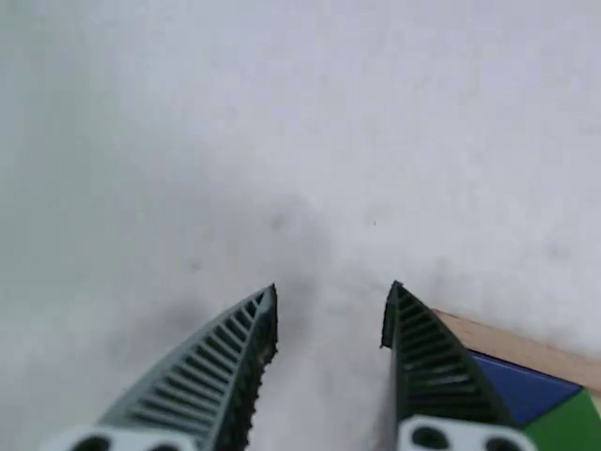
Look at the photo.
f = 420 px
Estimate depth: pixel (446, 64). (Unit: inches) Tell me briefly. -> Looking through the camera, pixel (446, 64) is about 6.2 inches away.
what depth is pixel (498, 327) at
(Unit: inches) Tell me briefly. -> Pixel (498, 327) has a depth from the camera of 6.1 inches.
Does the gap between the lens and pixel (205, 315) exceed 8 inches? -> no
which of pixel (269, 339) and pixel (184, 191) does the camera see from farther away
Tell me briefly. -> Measured from the camera, the farther of pixel (269, 339) and pixel (184, 191) is pixel (184, 191).
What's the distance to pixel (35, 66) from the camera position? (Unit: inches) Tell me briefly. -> Pixel (35, 66) lies at roughly 5.7 inches from the camera.
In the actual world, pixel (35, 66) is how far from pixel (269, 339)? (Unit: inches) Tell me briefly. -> Straight-line distance, pixel (35, 66) to pixel (269, 339): 4.8 inches.
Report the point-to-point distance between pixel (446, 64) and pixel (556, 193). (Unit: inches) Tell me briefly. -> From pixel (446, 64) to pixel (556, 193) it is 2.5 inches.
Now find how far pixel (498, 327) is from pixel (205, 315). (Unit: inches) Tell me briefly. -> The actual distance between pixel (205, 315) and pixel (498, 327) is close to 4.1 inches.
